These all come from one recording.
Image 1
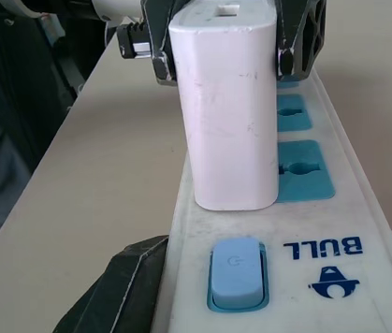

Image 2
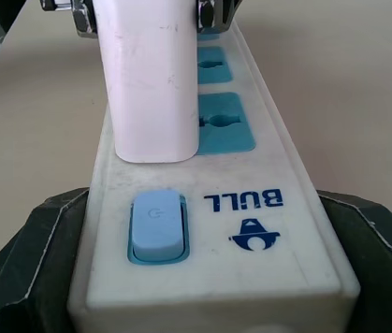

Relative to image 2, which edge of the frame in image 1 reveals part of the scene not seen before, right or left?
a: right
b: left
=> b
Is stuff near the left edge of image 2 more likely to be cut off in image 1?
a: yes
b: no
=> b
